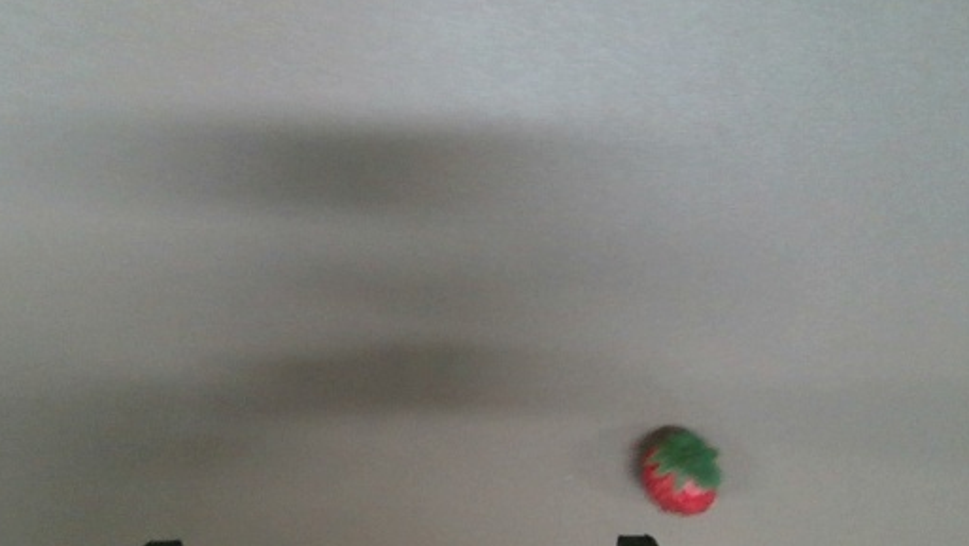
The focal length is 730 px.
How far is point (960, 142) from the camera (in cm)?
27.3
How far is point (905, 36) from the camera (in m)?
0.265
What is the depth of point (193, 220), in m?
0.297
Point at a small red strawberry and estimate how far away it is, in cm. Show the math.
Pixel: (680, 473)
Opposite edges: (680, 427), (680, 512)
Apparent size = 512 - 427 = 85 px
Physical size ≈ 3.4 cm
Depth = focal length * physical size / apparent size = 730 * 3.4 / 85 = 29.2 cm
